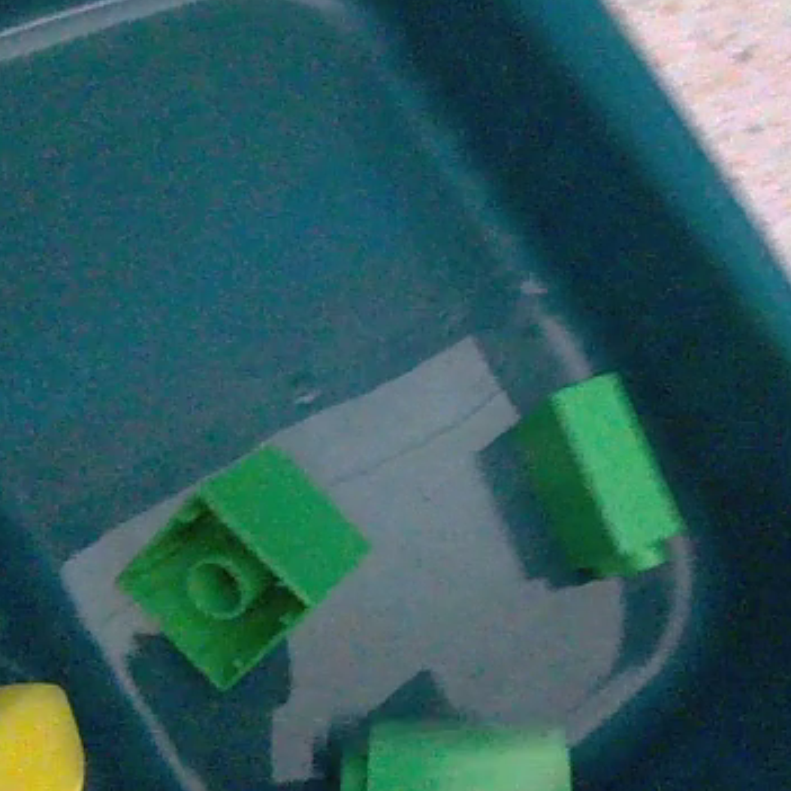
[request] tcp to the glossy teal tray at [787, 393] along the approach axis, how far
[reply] Around 0.098 metres to go.
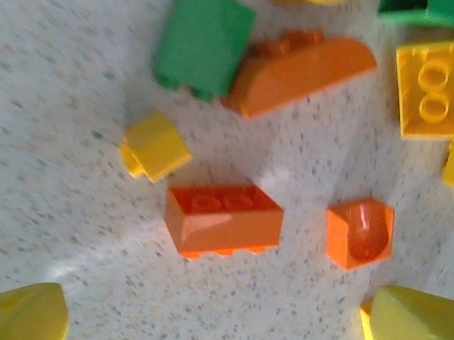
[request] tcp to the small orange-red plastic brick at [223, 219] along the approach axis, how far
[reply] Around 0.070 metres to go.
